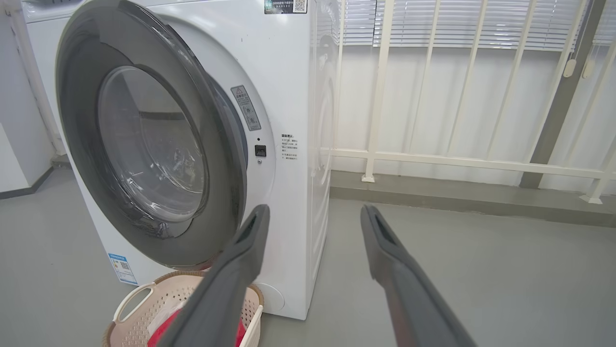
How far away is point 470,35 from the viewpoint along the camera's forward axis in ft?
3.58

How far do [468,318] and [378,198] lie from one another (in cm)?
73.6

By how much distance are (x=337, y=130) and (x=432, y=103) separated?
548 mm

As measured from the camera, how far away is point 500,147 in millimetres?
1345

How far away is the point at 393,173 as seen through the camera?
153.3 centimetres

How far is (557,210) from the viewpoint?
44.77 inches

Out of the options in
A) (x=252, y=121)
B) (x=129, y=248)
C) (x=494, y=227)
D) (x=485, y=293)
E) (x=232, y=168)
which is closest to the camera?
(x=232, y=168)

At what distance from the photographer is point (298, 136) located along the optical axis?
431 mm

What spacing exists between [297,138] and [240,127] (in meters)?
0.12

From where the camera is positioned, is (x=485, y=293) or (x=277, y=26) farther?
(x=485, y=293)

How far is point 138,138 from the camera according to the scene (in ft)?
1.80

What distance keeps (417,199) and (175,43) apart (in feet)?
4.14

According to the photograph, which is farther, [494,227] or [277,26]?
[494,227]

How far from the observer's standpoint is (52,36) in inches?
17.82

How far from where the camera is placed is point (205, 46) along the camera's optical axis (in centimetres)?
41.5

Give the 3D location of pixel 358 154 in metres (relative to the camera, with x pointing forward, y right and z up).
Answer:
(1.380, 0.296, 0.226)

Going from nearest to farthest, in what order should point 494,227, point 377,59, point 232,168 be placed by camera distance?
point 232,168 < point 494,227 < point 377,59

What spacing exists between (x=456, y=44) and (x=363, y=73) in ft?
1.51

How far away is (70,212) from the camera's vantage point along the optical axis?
1187 mm

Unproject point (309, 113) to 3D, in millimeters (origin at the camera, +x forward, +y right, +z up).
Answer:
(421, 3, 141)

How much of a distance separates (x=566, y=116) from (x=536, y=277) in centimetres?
99.0

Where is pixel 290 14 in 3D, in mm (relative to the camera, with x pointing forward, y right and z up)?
(356, -26, 275)

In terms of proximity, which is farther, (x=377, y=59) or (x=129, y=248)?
(x=377, y=59)
